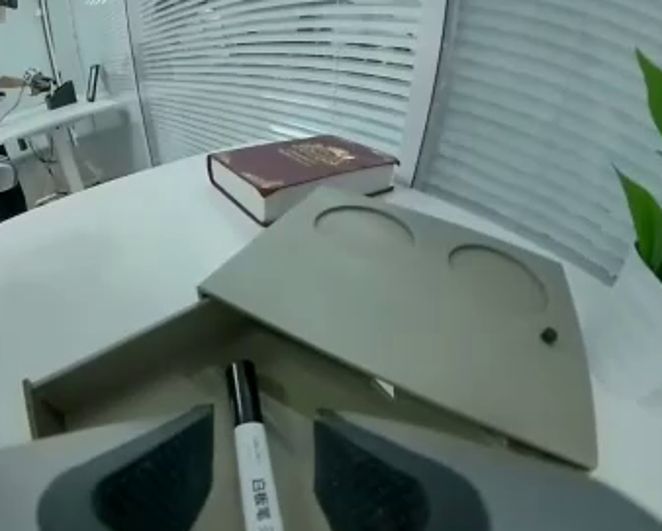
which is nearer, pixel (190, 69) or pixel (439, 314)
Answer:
Pixel (439, 314).
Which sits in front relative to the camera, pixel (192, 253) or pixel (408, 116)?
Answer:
Pixel (192, 253).
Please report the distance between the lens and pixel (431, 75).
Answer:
0.351 m.
